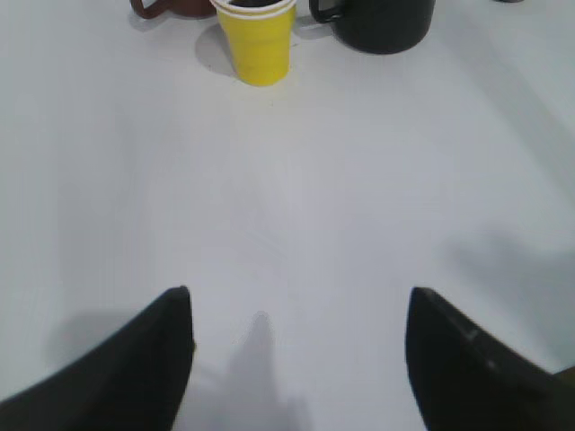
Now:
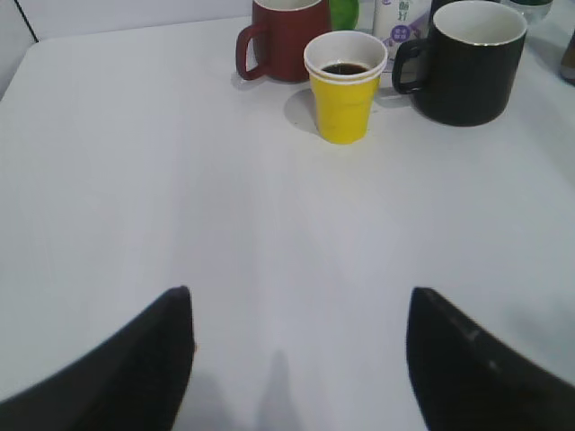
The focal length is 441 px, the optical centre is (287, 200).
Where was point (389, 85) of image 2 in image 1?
[307, 13]
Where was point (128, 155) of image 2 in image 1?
[16, 123]
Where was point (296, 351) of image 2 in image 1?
[238, 322]
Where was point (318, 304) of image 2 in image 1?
[256, 269]
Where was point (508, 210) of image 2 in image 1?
[438, 142]
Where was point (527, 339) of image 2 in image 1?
[465, 274]
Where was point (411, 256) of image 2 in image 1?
[347, 203]
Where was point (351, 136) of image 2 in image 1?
[273, 77]
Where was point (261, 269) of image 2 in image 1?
[191, 239]
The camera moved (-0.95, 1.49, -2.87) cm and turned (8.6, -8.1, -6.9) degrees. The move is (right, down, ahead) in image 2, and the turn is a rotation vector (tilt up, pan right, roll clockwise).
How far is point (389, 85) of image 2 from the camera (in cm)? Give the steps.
Same point in image 1: (307, 13)
Lens distortion: small
Without the rotation = (307, 13) rotated by (-8.6, 8.1, 6.9) degrees = (386, 91)
Shift in y = 91 - 85 = 6 px, too small to triangulate
Estimated depth ≈ 47.9 cm
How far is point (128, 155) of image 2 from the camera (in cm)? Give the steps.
Same point in image 1: (16, 123)
Lens distortion: small
Without the rotation = (16, 123) rotated by (-8.6, 8.1, 6.9) degrees = (106, 167)
Shift in x = 106 - 128 = -22 px
Pixels from centre = 106 - 287 = -181 px
Depth = (focal length × move right - pixels from centre × move ahead) / shift = (441 × (-0.95) - (-181) × (-2.87)) / (-22) = (-418.95 - 519.47) / (-22) = -938.42 / (-22) = 42.7 cm
